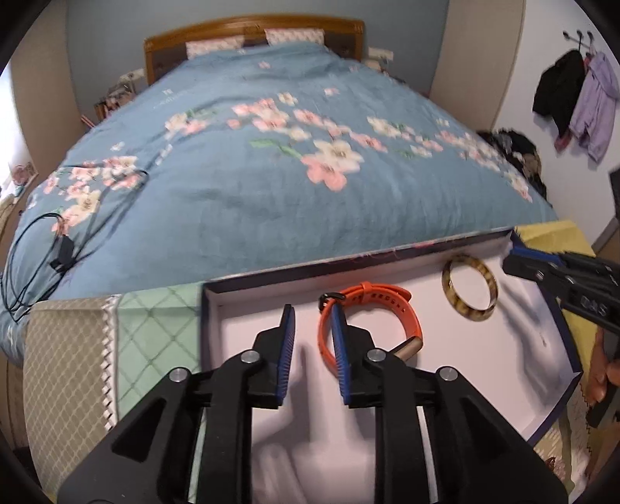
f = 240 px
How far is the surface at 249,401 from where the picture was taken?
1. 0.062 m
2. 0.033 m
1.
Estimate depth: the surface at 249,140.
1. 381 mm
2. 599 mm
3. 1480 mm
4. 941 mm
1.
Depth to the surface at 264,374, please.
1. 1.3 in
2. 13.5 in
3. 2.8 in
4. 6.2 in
3.
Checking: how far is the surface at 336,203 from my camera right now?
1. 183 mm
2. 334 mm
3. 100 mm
2.
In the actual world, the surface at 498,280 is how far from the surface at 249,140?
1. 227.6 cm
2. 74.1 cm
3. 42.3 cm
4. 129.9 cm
3.
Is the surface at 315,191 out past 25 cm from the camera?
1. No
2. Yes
2.
